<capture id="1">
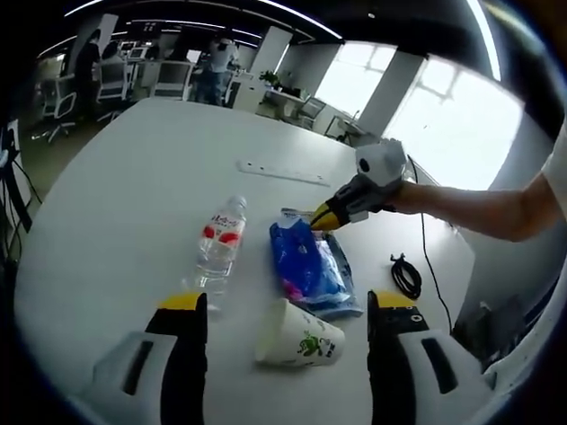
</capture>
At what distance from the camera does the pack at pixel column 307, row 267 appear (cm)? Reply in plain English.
It's roughly 25.3 cm from the lens.
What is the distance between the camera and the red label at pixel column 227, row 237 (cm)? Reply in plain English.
Estimated at 21.1 cm.
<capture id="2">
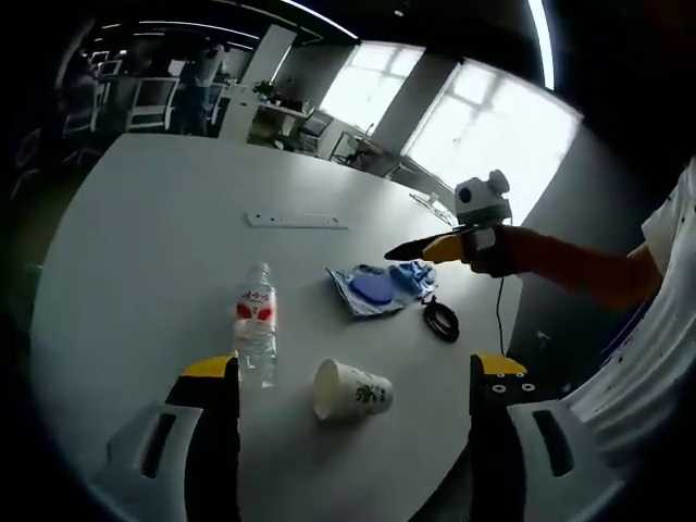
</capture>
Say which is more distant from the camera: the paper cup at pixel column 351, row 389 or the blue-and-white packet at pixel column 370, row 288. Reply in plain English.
The blue-and-white packet is farther.
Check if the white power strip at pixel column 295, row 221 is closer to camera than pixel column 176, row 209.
no
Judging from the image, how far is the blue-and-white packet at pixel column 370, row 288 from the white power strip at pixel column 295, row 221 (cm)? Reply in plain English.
My estimate is 24.4 cm.
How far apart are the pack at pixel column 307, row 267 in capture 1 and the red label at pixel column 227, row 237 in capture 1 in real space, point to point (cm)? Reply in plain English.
Close to 11.6 cm.
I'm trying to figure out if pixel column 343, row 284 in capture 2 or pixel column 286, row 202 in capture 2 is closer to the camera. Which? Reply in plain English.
Pixel column 343, row 284 in capture 2 is nearer the lens.
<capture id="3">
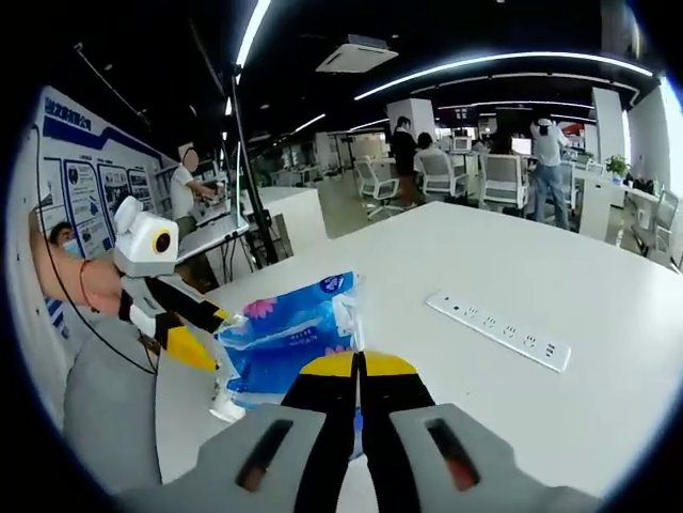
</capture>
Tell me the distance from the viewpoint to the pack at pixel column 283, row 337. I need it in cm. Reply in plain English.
13.8 cm, roughly.
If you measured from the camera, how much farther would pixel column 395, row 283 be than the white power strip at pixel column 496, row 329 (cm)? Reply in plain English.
Pixel column 395, row 283 is 18.7 cm farther back.
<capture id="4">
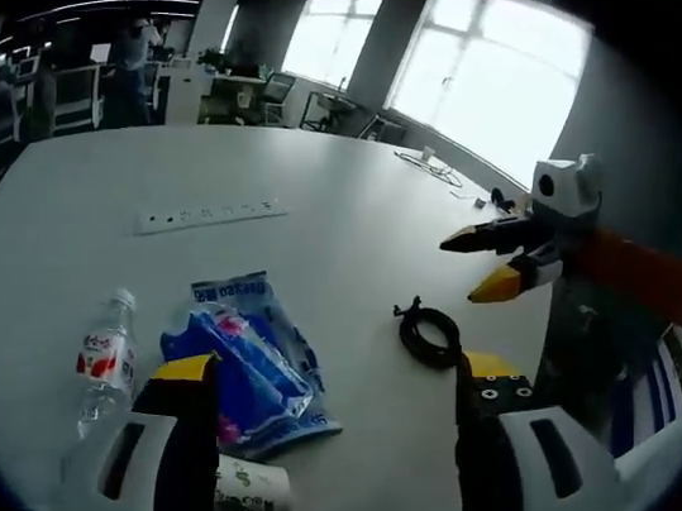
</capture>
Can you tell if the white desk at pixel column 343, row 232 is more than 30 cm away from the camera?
yes
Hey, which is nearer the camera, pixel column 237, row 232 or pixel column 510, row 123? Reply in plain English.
That's pixel column 237, row 232.
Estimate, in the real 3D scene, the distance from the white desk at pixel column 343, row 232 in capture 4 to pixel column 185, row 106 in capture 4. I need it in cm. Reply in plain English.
Close to 289.3 cm.
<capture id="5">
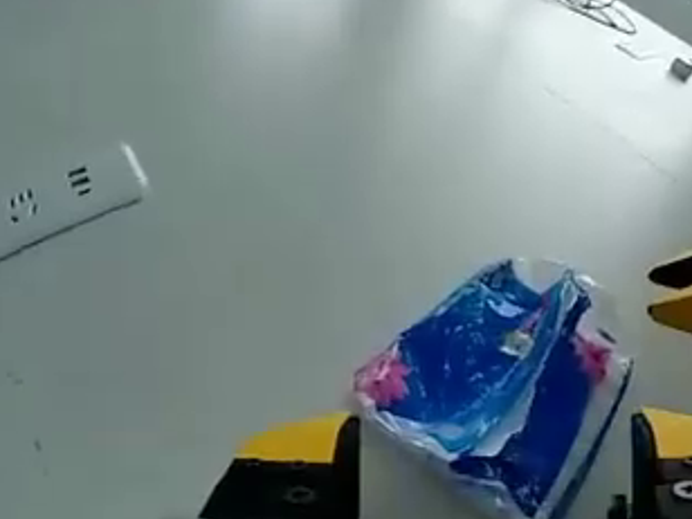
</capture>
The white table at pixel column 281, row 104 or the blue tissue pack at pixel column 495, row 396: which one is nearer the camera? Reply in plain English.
The blue tissue pack is closer to the camera.
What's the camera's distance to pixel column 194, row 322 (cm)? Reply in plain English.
Around 22.1 cm.
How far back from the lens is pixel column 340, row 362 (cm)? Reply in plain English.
Looks like 22.1 cm.
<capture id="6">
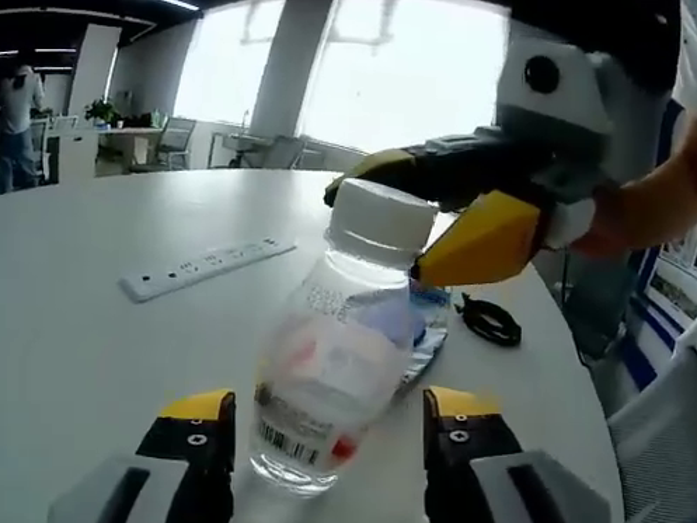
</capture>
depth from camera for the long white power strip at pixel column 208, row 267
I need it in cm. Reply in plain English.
35.4 cm from the camera.
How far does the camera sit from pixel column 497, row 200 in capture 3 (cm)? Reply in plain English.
Roughly 206.7 cm.
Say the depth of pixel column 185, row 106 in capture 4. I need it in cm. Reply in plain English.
Looks like 223.8 cm.
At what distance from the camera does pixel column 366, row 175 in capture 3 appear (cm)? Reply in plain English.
327.7 cm or so.
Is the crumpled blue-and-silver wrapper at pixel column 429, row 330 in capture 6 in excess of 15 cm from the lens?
yes
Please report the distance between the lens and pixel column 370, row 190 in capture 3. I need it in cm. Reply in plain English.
It's 325.6 cm away.
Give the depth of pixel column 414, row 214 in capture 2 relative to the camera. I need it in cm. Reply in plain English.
Pixel column 414, row 214 in capture 2 sits about 114.9 cm away.
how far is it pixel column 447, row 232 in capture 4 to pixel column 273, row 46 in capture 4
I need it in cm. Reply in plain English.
About 497.3 cm, straight-line.
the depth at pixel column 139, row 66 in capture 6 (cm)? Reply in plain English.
That's 354.9 cm.
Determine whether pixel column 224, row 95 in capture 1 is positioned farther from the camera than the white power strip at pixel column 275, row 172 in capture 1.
yes
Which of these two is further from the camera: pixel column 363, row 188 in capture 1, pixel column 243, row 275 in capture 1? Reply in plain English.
Pixel column 363, row 188 in capture 1 is further away.
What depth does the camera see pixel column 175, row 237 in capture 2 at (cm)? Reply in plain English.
Approximately 30.5 cm.
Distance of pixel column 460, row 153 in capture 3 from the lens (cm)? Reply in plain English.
Roughly 301.5 cm from the viewpoint.
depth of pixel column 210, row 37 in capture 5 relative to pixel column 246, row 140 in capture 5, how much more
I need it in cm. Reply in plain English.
It's 9.1 cm deeper.
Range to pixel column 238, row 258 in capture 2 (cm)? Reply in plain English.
Estimated at 35.7 cm.
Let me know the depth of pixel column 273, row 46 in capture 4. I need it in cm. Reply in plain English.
Around 364.2 cm.
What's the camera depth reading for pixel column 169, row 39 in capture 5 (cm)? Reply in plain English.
Its depth is about 39.4 cm.
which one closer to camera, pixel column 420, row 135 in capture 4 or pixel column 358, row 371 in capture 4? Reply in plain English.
It looks like pixel column 358, row 371 in capture 4 is nearer.
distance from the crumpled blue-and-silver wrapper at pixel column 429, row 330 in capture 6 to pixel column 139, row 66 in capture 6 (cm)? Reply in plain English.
About 630.9 cm apart.
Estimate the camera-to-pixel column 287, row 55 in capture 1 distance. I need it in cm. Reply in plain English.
Depth: 453.4 cm.
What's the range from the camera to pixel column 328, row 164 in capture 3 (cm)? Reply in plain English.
Somewhere near 548.8 cm.
